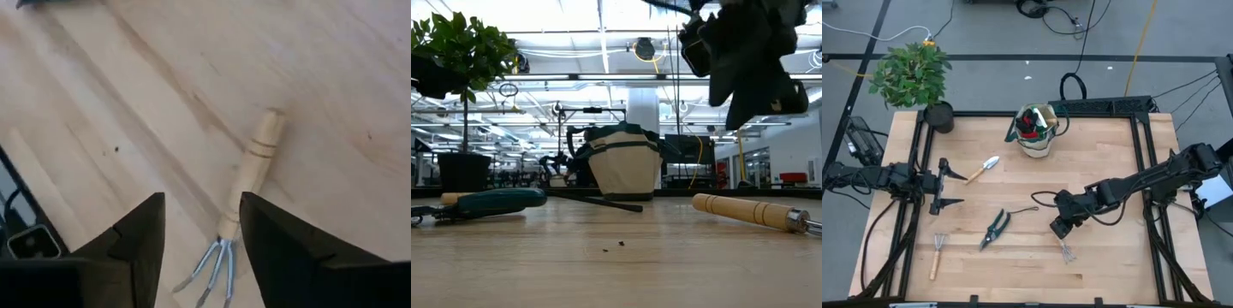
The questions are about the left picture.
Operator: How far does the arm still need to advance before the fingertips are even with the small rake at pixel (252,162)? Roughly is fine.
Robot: 7 cm
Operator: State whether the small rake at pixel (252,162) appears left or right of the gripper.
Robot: Right
